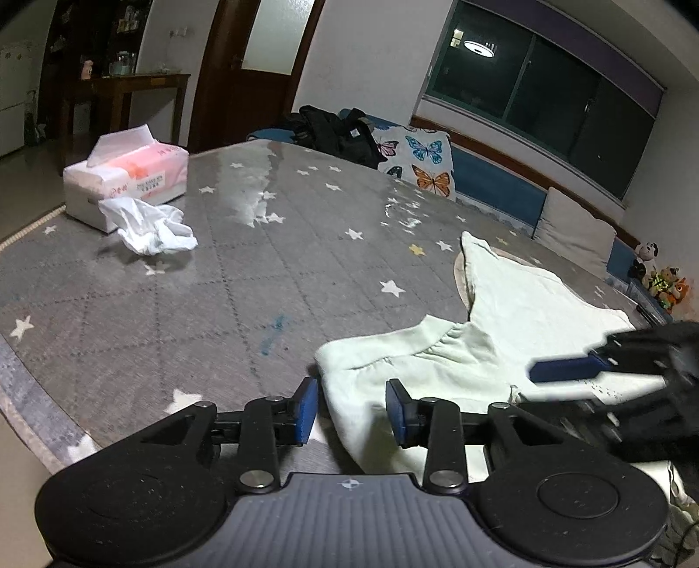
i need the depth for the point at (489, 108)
~2154 millimeters
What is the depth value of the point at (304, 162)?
~558 millimeters
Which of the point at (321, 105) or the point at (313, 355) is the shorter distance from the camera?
The point at (313, 355)
